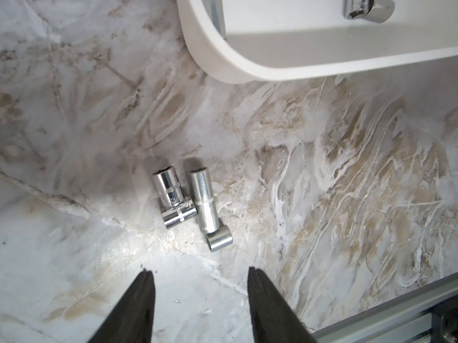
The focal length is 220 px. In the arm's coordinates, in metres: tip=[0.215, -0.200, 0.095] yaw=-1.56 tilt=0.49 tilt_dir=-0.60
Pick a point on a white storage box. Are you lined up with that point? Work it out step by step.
White storage box: at (231, 66)
Where the gripper would land: (175, 224)
Offset right in the image ≈ 0.022 m
Offset up in the image ≈ 0.094 m
Image right, in the arm's axes = (cos(yaw), sin(yaw)) = (cos(-1.56), sin(-1.56)) = (0.011, -1.000)
Image up, in the arm's axes = (-sin(yaw), cos(yaw)) = (1.000, 0.011)
Move = offset right × image right + offset up × image up = 0.022 × (0.011, -1.000) + 0.094 × (1.000, 0.011) = (0.094, -0.021) m
Target = tip + move = (0.215, -0.200) + (0.094, -0.021) = (0.309, -0.221) m
Length of the move = √(0.094² + (-0.021)²) = 0.096 m
Lined up (within 0.02 m)? 0.096 ≥ 0.02, so no
